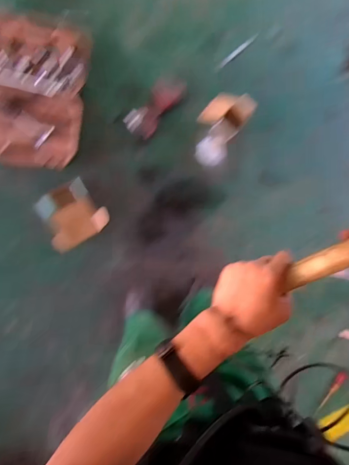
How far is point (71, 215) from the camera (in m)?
1.16
